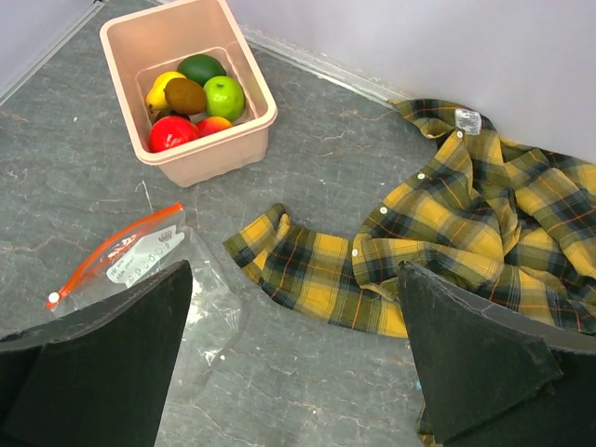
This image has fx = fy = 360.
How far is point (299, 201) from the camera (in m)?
0.65
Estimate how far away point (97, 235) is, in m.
0.62
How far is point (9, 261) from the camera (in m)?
0.60
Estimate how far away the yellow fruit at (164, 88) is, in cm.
63.4
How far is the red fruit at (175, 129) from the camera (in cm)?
54.8
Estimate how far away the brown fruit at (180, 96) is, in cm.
58.5
